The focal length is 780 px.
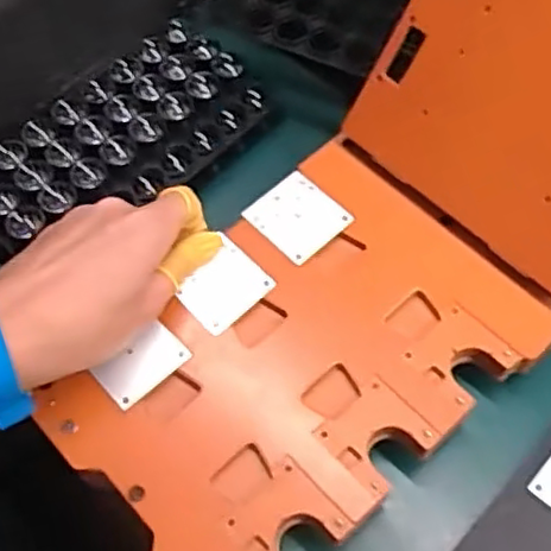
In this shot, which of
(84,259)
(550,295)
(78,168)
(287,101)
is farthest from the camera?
(287,101)

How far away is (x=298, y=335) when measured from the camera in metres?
0.41

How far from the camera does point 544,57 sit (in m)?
0.38

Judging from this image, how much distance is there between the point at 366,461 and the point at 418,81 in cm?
20.2

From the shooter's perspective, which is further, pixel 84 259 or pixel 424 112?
pixel 424 112

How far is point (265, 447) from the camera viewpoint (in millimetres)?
378

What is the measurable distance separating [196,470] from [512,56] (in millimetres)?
257

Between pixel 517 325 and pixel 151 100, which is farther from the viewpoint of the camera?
pixel 151 100

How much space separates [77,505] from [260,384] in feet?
1.07

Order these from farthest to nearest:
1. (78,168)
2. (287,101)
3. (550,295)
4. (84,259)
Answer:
(287,101), (78,168), (550,295), (84,259)

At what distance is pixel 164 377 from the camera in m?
0.40

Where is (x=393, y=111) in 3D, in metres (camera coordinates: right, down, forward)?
(0.065, -0.091, 0.431)

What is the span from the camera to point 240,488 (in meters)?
0.37

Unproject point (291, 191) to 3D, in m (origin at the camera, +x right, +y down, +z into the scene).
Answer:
(0.009, -0.048, 0.448)

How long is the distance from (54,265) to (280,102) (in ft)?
0.68

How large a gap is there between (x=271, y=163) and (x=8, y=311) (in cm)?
20.8

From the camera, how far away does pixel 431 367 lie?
395 millimetres

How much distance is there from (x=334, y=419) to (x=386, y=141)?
6.31 inches

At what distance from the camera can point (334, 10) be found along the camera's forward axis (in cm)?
49.0

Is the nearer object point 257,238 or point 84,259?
point 84,259

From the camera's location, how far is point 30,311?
1.173 ft

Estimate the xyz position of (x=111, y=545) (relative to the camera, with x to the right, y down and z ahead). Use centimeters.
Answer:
(-13.3, 21.8, 63.0)

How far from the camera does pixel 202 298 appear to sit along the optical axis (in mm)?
415
